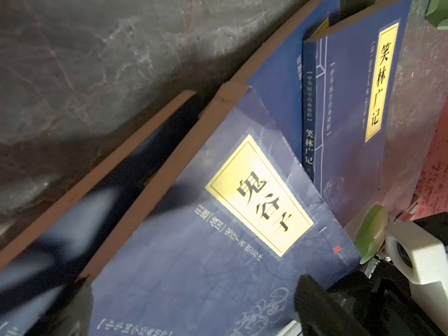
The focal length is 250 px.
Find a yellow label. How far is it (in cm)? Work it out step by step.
Pixel: (248, 186)
Endpoints: (241, 221), (281, 178)
Apparent size = sqrt((281 - 241)**2 + (221 - 178)**2) = 59 px
Actual size ~ 3.0 cm
Depth = focal length * actual size / apparent size = 250 * 3.0 / 59 = 12.7 cm
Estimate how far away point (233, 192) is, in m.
0.122
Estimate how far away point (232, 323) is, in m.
0.169
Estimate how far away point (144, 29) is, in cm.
10.4
